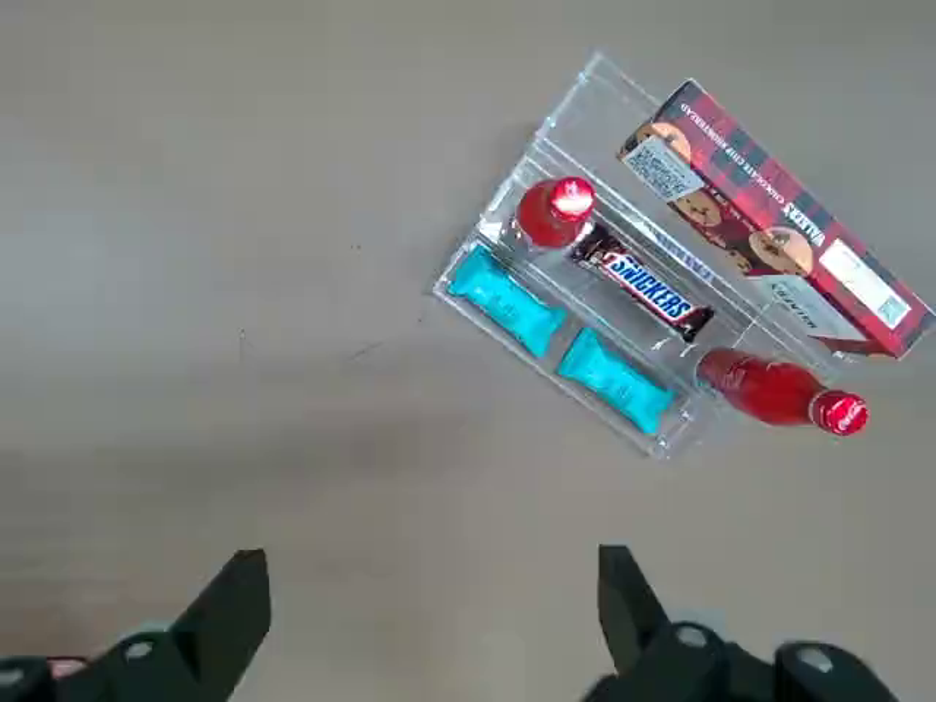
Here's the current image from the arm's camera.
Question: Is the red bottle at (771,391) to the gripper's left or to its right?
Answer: The answer is right.

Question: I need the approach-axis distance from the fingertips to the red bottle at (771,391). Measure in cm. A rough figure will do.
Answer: 28 centimetres.

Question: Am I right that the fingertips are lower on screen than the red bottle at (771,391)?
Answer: Yes.

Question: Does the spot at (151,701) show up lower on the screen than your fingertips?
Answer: Yes.

